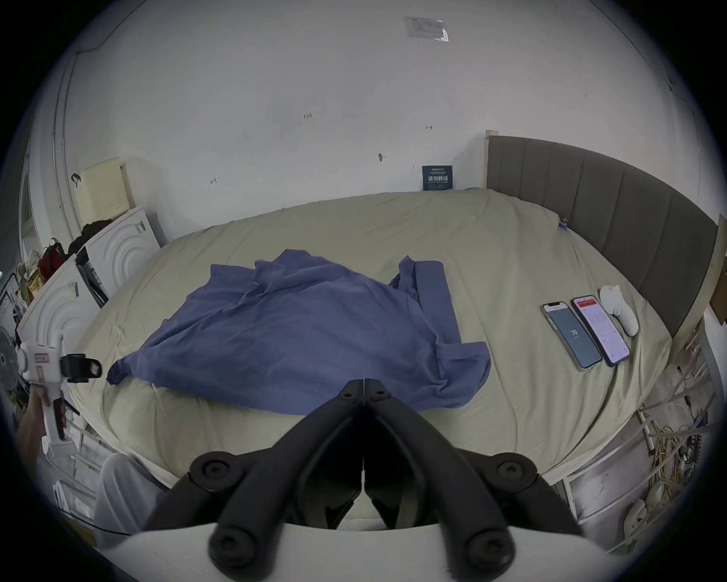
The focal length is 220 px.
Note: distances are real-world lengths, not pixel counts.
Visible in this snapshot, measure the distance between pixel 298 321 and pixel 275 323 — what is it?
41 mm

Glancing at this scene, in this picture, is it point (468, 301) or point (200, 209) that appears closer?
point (468, 301)

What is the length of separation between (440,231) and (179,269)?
901 mm

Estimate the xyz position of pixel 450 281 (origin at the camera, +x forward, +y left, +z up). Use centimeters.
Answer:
(38.3, -16.1, 1.8)

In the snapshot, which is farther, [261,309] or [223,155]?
[223,155]

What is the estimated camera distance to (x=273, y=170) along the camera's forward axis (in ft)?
3.213

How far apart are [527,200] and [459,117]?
0.599 metres

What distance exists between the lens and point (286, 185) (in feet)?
3.397

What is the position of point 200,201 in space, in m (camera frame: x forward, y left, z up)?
(1.025, 1.035, 0.565)

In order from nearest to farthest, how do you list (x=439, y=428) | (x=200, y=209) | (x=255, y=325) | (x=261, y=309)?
(x=439, y=428) < (x=255, y=325) < (x=261, y=309) < (x=200, y=209)

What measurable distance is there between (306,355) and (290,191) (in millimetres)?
1066

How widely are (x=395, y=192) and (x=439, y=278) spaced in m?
0.829

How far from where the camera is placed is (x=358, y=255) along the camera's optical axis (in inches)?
19.32

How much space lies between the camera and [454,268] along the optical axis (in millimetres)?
411

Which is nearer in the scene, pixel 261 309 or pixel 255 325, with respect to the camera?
pixel 255 325

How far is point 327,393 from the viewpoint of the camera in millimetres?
226

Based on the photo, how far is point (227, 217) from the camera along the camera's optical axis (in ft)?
3.639

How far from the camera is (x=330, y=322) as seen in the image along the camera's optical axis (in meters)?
0.296

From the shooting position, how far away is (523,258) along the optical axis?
0.407m

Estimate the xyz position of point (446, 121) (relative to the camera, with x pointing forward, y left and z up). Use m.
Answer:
(0.842, -0.433, 0.891)

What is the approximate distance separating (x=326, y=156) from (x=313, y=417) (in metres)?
1.169

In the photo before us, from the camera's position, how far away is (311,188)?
3.470 feet

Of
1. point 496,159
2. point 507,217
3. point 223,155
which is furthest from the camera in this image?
point 223,155
